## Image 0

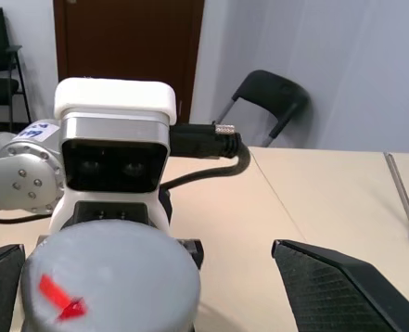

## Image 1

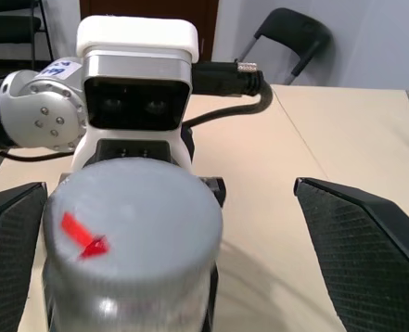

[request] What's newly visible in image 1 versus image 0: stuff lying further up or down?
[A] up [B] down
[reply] B
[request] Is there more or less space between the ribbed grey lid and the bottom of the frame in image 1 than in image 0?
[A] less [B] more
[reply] B
